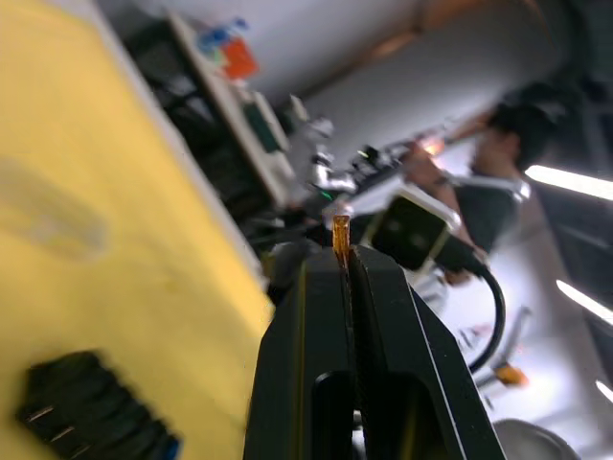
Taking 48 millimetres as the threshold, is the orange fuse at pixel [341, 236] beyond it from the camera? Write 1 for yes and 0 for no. 1
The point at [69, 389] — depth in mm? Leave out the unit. 197
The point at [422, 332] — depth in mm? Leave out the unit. 64
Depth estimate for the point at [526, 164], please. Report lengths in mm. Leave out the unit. 996
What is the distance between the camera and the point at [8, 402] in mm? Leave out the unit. 183
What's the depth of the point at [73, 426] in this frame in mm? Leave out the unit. 191
